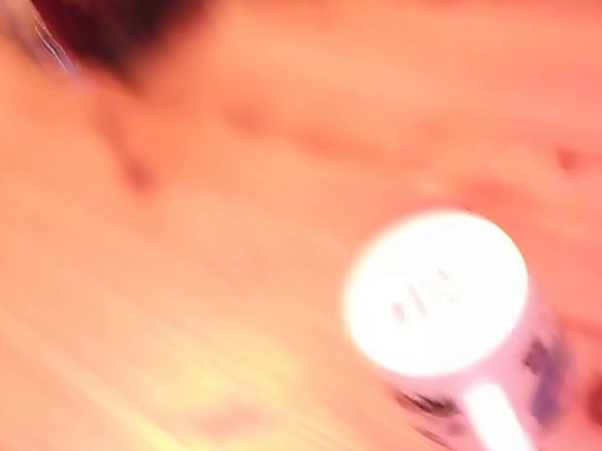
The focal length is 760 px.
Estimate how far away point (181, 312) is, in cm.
45.5
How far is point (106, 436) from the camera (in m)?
0.429
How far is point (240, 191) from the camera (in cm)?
48.8
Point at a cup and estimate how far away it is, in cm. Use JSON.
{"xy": [451, 312], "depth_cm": 28.9}
